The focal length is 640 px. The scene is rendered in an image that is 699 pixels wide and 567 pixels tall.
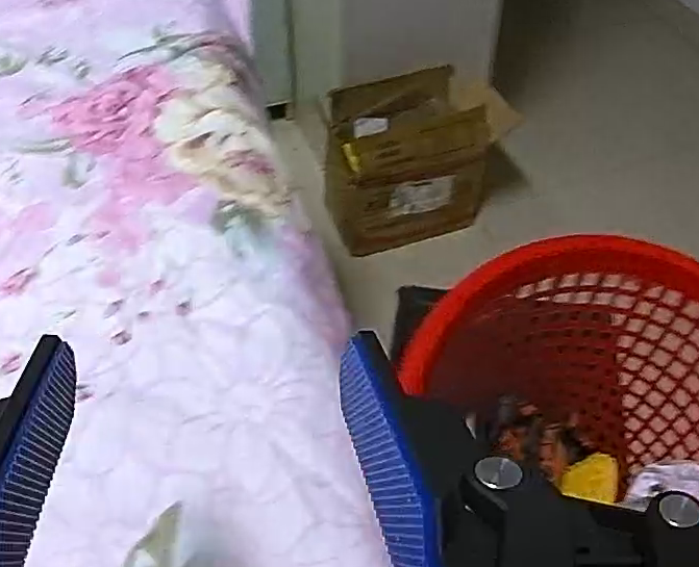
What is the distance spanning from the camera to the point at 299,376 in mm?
224

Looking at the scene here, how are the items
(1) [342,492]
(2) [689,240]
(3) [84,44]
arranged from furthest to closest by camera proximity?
1. (2) [689,240]
2. (3) [84,44]
3. (1) [342,492]

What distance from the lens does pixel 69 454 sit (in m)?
0.190

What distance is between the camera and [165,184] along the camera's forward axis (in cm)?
27.5

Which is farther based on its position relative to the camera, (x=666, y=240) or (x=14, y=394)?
(x=666, y=240)

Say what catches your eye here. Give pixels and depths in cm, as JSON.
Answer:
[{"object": "red bin", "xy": [681, 374], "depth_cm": 31.3}]

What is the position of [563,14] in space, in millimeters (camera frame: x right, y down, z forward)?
(727, -827, 1868)

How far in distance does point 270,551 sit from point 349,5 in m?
0.959

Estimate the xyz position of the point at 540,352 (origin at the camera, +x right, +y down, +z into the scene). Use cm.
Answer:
(10.1, 3.7, 32.7)

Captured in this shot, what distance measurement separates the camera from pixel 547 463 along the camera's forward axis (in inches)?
13.11

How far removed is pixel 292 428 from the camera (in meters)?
0.210

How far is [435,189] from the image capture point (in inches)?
44.23

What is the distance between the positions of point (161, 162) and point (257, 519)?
0.175 metres

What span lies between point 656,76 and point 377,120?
1042 mm

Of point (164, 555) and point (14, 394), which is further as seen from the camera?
point (164, 555)

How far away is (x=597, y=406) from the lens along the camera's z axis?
0.354 m

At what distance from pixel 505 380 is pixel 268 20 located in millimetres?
1102

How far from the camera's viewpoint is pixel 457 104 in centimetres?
115.3
